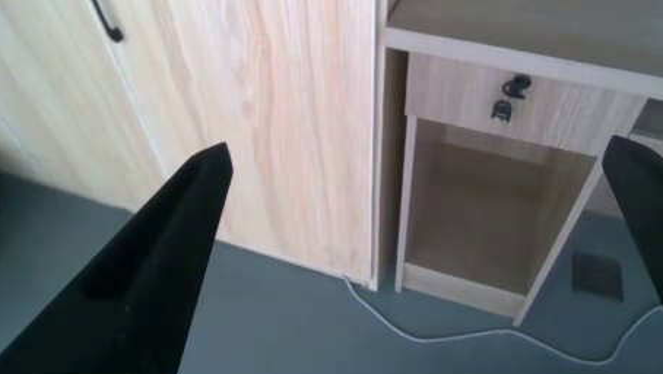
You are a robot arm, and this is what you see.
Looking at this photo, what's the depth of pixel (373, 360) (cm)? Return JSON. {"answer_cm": 103.6}
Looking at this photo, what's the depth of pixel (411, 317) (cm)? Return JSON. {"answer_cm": 108.7}
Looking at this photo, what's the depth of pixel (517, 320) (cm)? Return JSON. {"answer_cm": 102.8}
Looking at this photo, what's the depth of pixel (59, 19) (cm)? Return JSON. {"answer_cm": 78.0}
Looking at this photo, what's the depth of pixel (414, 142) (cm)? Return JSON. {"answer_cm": 74.8}
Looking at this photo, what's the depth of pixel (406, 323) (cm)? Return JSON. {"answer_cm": 107.9}
